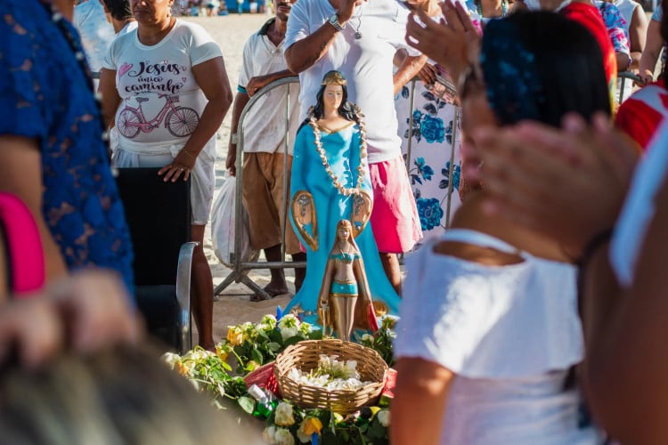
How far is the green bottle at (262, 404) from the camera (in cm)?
273.6
